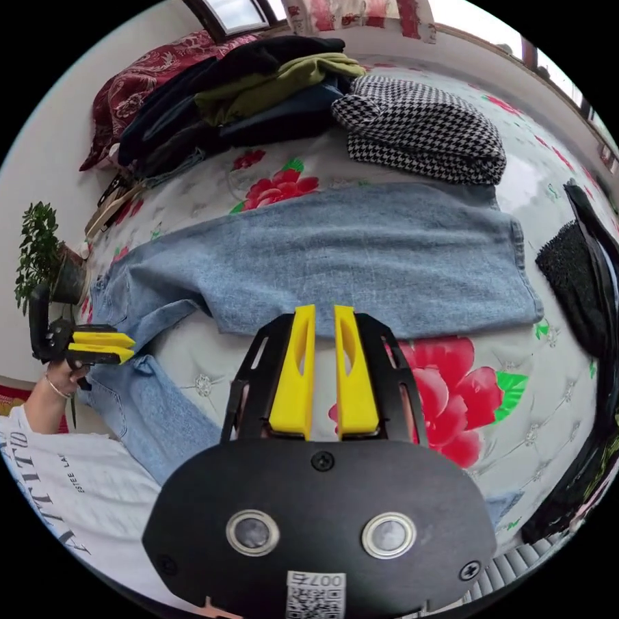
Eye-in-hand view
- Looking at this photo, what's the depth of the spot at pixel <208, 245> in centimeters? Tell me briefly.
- 28.5 centimetres.
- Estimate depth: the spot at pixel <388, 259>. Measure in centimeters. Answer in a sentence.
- The depth is 21.1 centimetres.
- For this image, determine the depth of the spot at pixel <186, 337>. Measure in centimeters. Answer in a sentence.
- The depth is 26.4 centimetres.
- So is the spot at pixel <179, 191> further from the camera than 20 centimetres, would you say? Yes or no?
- Yes
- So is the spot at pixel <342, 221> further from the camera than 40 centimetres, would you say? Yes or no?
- No
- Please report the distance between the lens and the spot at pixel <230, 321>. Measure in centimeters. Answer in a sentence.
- The depth is 22.9 centimetres.
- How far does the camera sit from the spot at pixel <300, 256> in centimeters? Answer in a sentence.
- Its depth is about 24.1 centimetres.
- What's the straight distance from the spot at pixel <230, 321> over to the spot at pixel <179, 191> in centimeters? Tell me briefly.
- Just about 42.8 centimetres.
